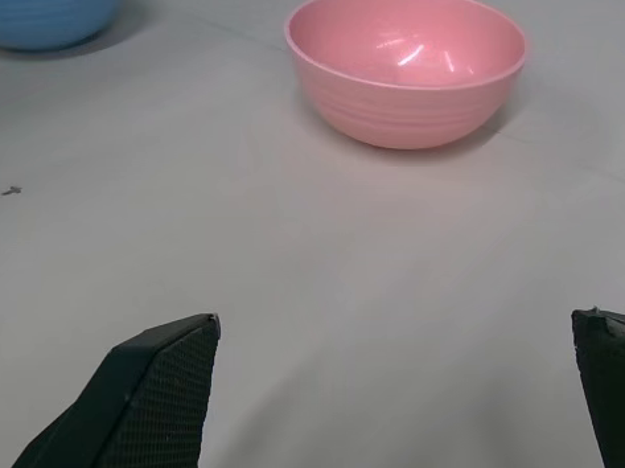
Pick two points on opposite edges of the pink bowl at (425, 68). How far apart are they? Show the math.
Actual size ≈ 11.6 cm
Edges: (296, 68), (521, 68)
Apparent size = 521 − 296 = 225 px
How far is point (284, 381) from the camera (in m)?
0.20
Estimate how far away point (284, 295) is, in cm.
23.1
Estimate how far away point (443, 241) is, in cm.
26.1
